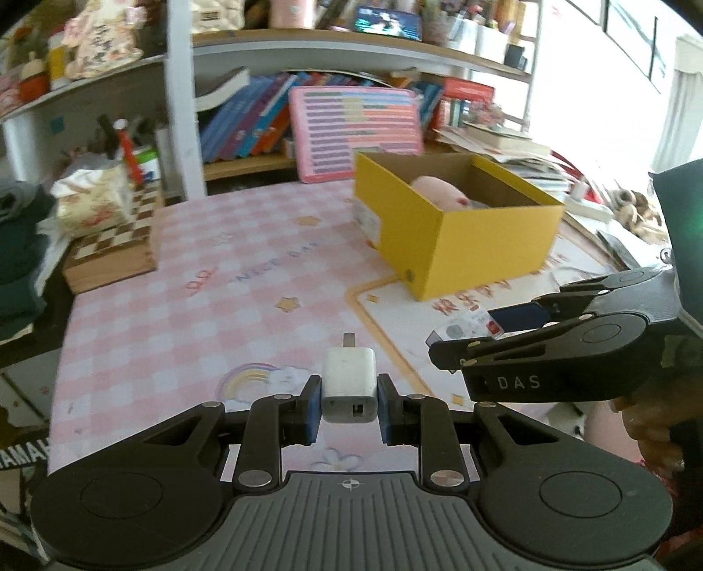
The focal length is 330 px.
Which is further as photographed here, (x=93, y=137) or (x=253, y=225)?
(x=93, y=137)

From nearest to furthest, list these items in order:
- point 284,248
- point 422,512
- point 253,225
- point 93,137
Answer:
point 422,512 → point 284,248 → point 253,225 → point 93,137

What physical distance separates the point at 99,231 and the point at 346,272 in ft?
1.305

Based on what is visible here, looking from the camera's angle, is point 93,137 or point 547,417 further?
point 93,137

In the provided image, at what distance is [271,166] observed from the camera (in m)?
0.639

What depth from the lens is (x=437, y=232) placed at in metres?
0.323

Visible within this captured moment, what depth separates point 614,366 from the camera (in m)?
0.084

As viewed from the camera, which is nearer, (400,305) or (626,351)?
(626,351)

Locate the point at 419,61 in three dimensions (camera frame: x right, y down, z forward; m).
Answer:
(0.211, -0.760, 0.810)

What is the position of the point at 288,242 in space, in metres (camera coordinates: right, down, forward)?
(-0.093, -0.090, 0.471)

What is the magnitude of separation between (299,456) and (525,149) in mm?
858

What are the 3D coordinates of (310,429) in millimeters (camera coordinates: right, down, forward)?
(-13, 39, 95)

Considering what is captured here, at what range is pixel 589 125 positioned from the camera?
1330 mm

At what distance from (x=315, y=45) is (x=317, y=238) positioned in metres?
0.508

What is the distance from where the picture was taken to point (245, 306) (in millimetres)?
362

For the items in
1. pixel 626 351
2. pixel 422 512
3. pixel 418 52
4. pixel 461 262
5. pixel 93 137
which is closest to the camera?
pixel 422 512

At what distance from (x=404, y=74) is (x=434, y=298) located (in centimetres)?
71.1

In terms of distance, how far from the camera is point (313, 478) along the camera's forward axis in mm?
61

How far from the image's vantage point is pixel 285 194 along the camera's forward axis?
0.601 m

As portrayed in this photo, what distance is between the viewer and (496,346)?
0.452 ft

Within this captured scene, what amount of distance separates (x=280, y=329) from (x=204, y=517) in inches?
11.76

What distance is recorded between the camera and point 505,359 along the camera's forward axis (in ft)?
0.403

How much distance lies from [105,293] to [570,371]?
0.499 metres
